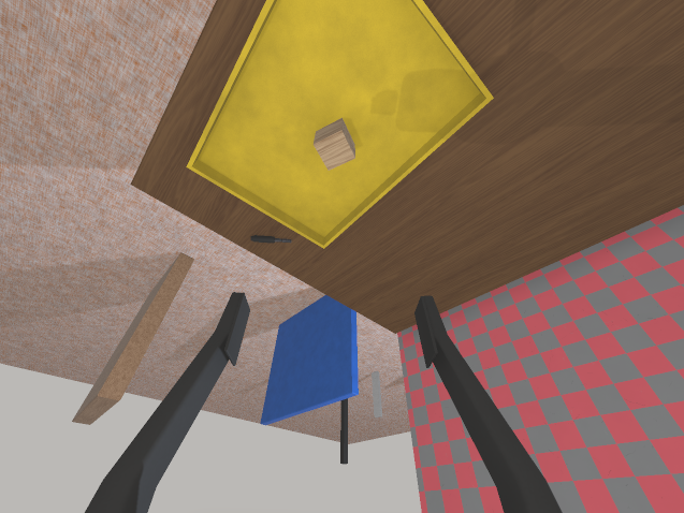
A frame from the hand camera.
Work out how far the tray seen at (323,85) is from the camera's viewpoint. A rough figure will do.
=> Estimated at 0.33 meters.
How much farther from the viewer is the surface at (88,106) than the surface at (383,247)? A rough figure will do.
=> Close to 0.62 meters.
How much distance separates the camera from the block seen at (334,144)? A rough figure will do.
=> It's 0.34 meters away.
Given 0.4 meters, is the plug seen at (267,239) nearer the camera than that?
=> nope
Please tell me whether the surface at (479,101) or the surface at (140,178) is farther from the camera.
=> The surface at (140,178) is the farther one.
Give the depth of the surface at (563,39) relative to the camera. A rough figure will do.
=> About 0.30 meters from the camera.
